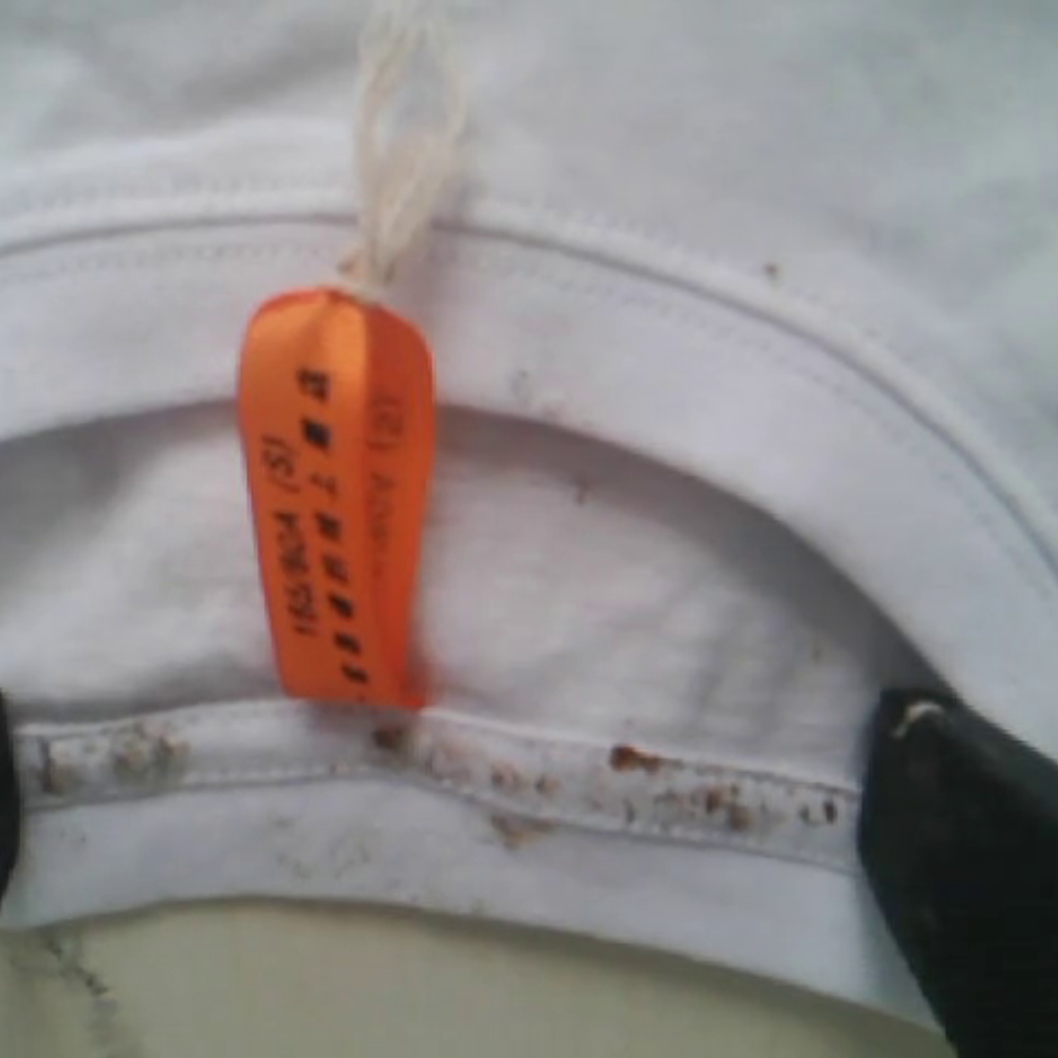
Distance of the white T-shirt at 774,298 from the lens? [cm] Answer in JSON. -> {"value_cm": 10.5}
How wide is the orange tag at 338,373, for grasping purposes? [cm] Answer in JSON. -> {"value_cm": 1.6}
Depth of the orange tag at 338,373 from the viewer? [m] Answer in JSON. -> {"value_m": 0.087}
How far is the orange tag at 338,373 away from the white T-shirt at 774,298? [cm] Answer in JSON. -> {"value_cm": 4.5}
